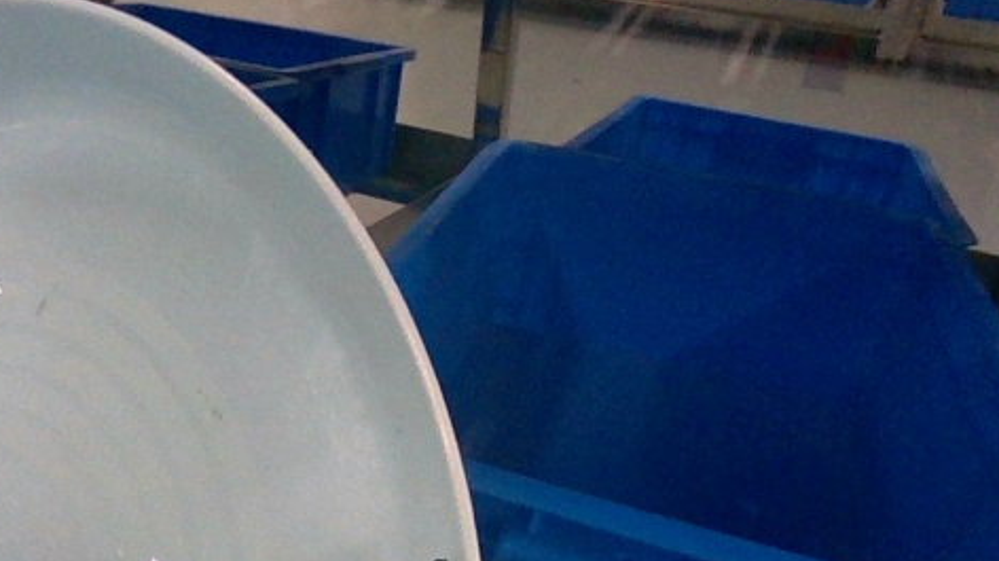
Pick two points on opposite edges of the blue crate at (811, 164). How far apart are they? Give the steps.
Physical span: about 34.1 cm
Edge pixels: (612, 114), (951, 200)
Span in the image = sqrt((951 - 612)^2 + (200 - 114)^2) = 350 px
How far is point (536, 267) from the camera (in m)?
0.71
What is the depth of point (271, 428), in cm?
11.9
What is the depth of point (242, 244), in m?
0.12
